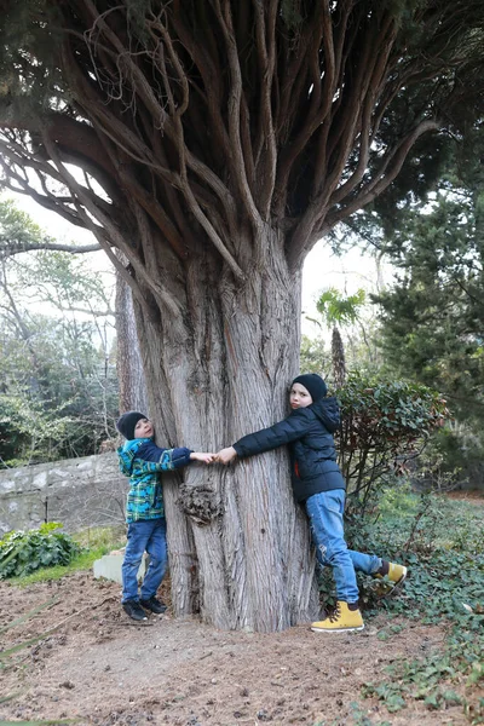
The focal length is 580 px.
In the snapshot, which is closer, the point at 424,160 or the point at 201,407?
the point at 201,407

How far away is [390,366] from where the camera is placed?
13719 mm

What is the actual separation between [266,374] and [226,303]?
0.62m

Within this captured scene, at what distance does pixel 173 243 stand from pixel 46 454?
920 centimetres

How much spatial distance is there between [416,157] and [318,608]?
451cm

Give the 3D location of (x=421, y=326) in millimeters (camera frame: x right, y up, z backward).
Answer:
(4094, 841, -13320)

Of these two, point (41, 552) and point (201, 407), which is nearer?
point (201, 407)

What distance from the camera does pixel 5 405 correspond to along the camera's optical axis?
1202cm

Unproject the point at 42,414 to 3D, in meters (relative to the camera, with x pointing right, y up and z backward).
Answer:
(-4.29, -1.11, -12.59)

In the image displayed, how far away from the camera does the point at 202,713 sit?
2.80 m

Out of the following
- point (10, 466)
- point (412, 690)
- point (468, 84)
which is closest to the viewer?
point (412, 690)

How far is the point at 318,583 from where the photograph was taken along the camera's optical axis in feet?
14.2

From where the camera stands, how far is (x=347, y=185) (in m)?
4.59

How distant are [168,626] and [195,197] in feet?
9.97

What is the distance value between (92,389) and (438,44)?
36.7ft

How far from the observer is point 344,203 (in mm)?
5730

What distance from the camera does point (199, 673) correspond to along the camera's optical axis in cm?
325

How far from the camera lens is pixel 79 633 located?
4219 millimetres

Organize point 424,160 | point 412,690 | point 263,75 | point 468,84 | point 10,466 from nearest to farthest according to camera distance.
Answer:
point 412,690
point 263,75
point 468,84
point 424,160
point 10,466

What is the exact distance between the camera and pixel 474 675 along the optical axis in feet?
8.27

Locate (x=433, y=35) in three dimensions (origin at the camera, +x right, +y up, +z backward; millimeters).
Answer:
(1413, 2412, -4309)

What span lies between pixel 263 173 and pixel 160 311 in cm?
135

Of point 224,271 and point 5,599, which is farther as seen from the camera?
point 5,599
